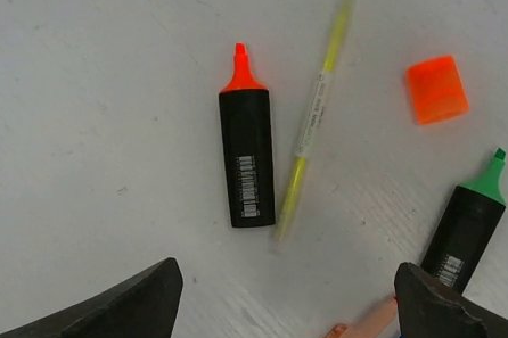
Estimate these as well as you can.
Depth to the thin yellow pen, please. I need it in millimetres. ~244 mm
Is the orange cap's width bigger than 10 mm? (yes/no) yes
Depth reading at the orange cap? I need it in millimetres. ~232 mm
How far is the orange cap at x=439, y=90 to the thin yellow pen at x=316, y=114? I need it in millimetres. ~66 mm
